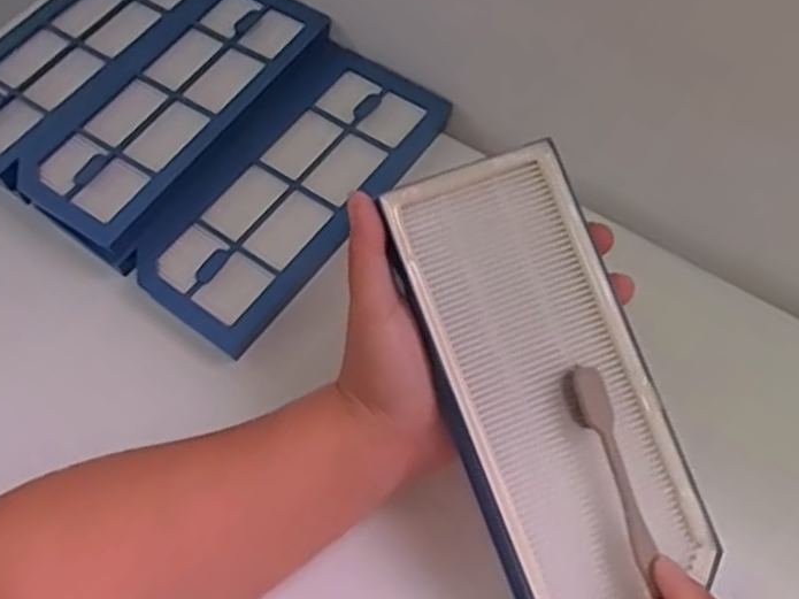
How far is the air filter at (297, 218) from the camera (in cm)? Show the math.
Edges: (392, 71), (173, 316)
Actual span ~ 19.3 cm
Span in the image = sqrt((392 - 173)**2 + (316 - 71)**2) = 329 px
Focal length ~ 740 px
Distance = focal length * actual span / span in the image = 740 * 19.3 / 329 = 43.4 cm
